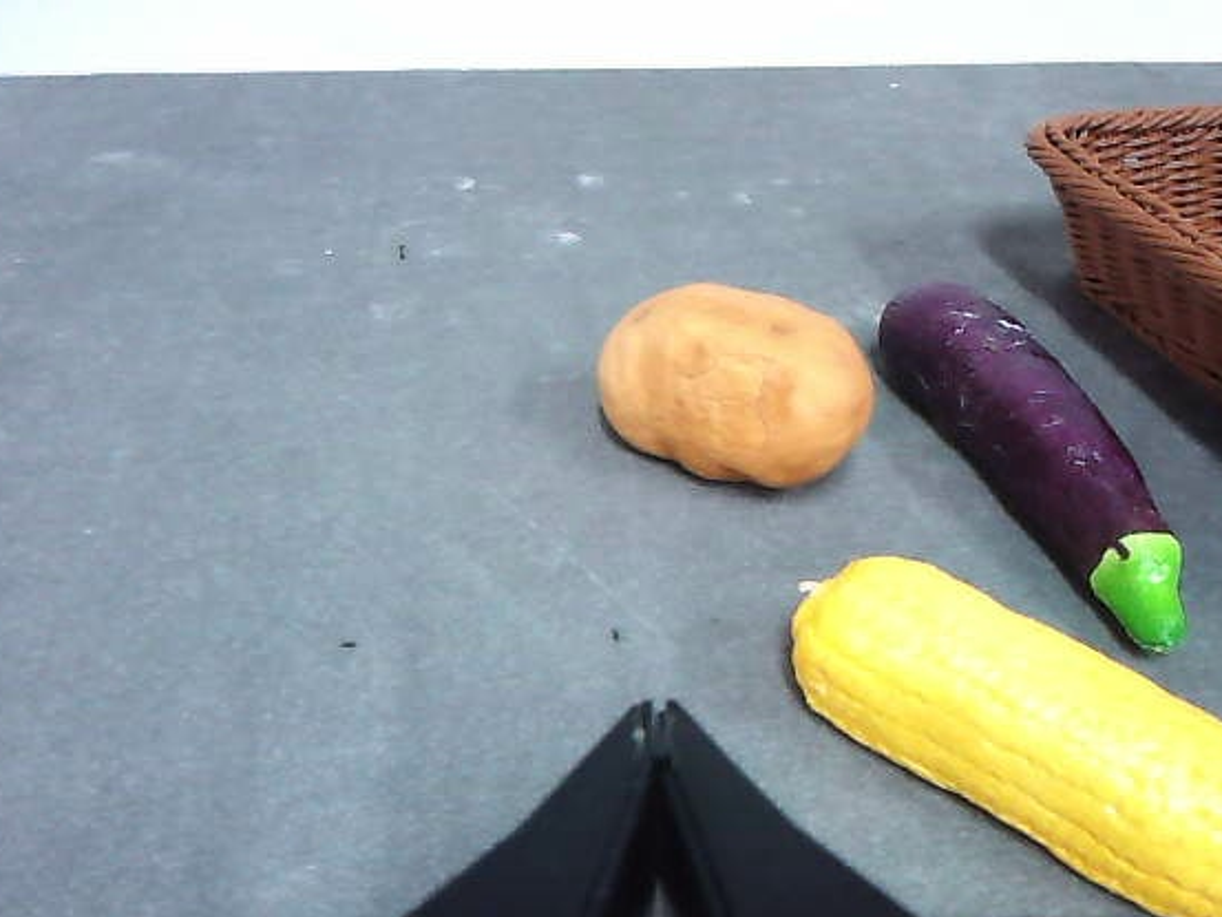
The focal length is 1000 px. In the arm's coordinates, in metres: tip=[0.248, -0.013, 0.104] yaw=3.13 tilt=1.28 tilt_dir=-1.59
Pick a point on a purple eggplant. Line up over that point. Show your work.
Purple eggplant: at (1030, 447)
Spot straight below the gripper: below the picture
Error right in the picture ≈ 0.119 m
Error up in the picture ≈ 0.175 m
Picture right, in the arm's axes = (cos(yaw), sin(yaw)) = (cos(3.13), sin(3.13)) = (-1.000, 0.012)
Picture up, in the arm's axes = (-sin(yaw), cos(yaw)) = (-0.012, -1.000)
Move = error right · picture right + error up · picture up = 0.119 · (-1.000, 0.012) + 0.175 · (-0.012, -1.000) = (-0.121, -0.174) m
New position = tip + move = (0.248, -0.013) + (-0.121, -0.174) = (0.127, -0.187) m
Distance to move = √((-0.121)² + (-0.174)²) = 0.212 m
Lined up before moving (within 0.02 m)? 0.212 ≥ 0.02, so no
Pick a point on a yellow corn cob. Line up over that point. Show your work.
Yellow corn cob: at (1070, 741)
Spot straight below the gripper: below the picture
Error right in the picture ≈ 0.088 m
Error up in the picture ≈ 0.051 m
Picture right, in the arm's axes = (cos(yaw), sin(yaw)) = (cos(3.13), sin(3.13)) = (-1.000, 0.012)
Picture up, in the arm's axes = (-sin(yaw), cos(yaw)) = (-0.012, -1.000)
Move = error right · picture right + error up · picture up = 0.088 · (-1.000, 0.012) + 0.051 · (-0.012, -1.000) = (-0.089, -0.050) m
New position = tip + move = (0.248, -0.013) + (-0.089, -0.050) = (0.159, -0.063) m
Distance to move = √((-0.089)² + (-0.050)²) = 0.102 m
Lined up before moving (within 0.02 m)? 0.102 ≥ 0.02, so no
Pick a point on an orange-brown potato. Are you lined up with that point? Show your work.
Orange-brown potato: at (736, 385)
Spot straight below the gripper: below the picture
Error right in the picture ≈ 0.026 m
Error up in the picture ≈ 0.175 m
Picture right, in the arm's axes = (cos(yaw), sin(yaw)) = (cos(3.13), sin(3.13)) = (-1.000, 0.012)
Picture up, in the arm's axes = (-sin(yaw), cos(yaw)) = (-0.012, -1.000)
Move = error right · picture right + error up · picture up = 0.026 · (-1.000, 0.012) + 0.175 · (-0.012, -1.000) = (-0.028, -0.175) m
New position = tip + move = (0.248, -0.013) + (-0.028, -0.175) = (0.220, -0.188) m
Distance to move = √((-0.028)² + (-0.175)²) = 0.177 m
Lined up (within 0.02 m)? 0.177 ≥ 0.02, so no
